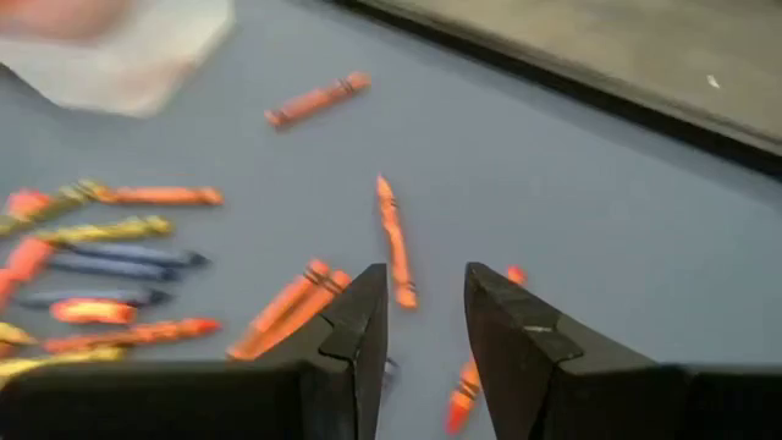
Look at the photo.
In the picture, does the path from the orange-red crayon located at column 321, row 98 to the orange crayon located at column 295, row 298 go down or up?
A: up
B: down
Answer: B
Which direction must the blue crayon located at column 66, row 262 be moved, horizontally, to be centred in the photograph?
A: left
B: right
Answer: B
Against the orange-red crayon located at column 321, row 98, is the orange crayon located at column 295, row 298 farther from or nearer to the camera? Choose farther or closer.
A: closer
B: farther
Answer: A
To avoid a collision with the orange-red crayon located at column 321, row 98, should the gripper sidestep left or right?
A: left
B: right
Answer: B
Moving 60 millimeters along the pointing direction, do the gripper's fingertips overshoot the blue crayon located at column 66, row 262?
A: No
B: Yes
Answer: A
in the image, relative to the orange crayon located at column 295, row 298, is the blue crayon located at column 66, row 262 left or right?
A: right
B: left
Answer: B
